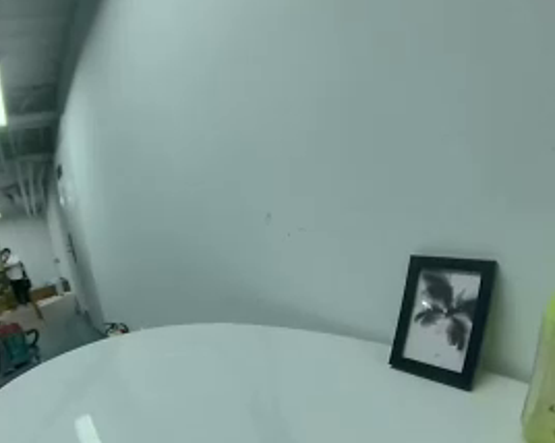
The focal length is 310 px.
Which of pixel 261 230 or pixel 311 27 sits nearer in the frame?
pixel 311 27

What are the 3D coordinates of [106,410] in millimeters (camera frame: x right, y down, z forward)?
(-242, 257, 346)

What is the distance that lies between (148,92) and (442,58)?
0.95 metres

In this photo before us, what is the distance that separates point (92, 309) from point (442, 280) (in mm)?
3586

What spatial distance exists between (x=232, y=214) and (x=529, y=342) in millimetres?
622

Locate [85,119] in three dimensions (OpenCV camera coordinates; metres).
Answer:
(-1.181, -0.703, 1.813)

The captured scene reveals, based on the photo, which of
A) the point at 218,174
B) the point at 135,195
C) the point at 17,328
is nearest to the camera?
the point at 218,174

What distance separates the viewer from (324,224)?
54.9cm

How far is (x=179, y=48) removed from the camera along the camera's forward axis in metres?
0.84

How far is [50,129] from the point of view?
10.863ft

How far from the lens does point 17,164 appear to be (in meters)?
3.60

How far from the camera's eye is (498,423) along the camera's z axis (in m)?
0.24

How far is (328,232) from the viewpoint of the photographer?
54.4cm

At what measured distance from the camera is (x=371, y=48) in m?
0.44

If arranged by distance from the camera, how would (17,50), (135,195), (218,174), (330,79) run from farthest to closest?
(17,50) → (135,195) → (218,174) → (330,79)

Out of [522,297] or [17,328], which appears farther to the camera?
[17,328]

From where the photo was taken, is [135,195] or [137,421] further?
[135,195]

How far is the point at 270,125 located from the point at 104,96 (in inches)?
49.46

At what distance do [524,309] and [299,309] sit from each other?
40.1cm

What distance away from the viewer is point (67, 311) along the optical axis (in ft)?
13.56

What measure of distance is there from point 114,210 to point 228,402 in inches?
58.26

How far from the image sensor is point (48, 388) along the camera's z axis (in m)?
0.41

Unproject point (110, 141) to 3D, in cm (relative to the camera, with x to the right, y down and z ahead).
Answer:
(-80.3, -42.4, 145.1)
